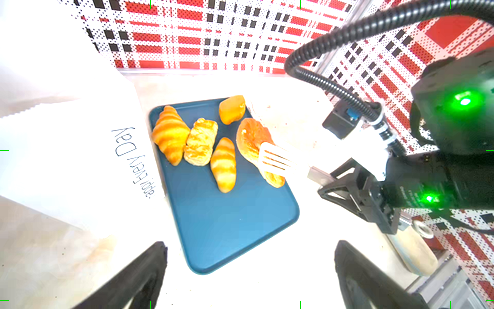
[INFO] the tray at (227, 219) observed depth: 37.1 cm.
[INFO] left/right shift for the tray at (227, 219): Left by 4.7 cm.
